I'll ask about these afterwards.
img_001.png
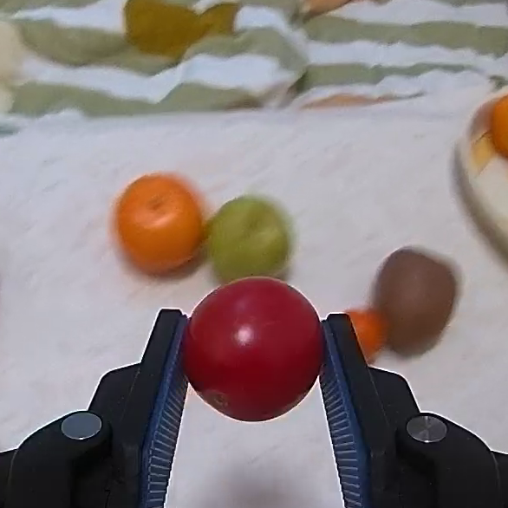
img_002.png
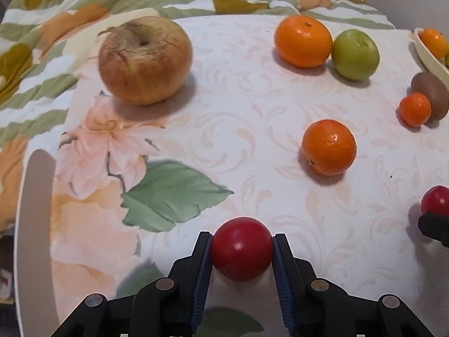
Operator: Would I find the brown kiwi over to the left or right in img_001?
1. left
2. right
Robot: 2
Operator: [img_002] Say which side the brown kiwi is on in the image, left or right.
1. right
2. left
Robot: 1
